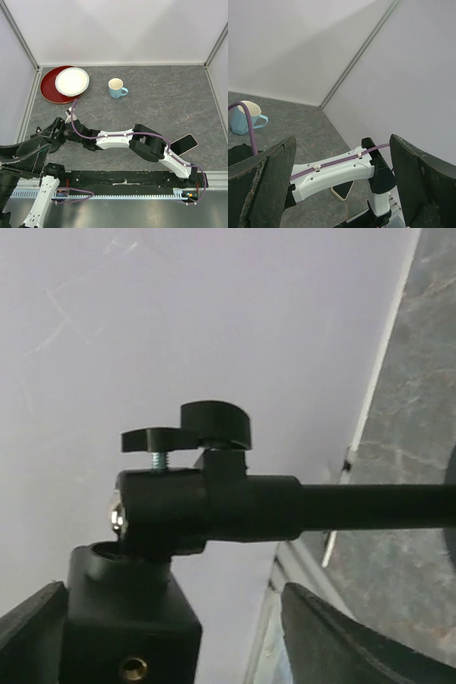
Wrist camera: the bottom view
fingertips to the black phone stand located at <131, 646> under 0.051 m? Yes
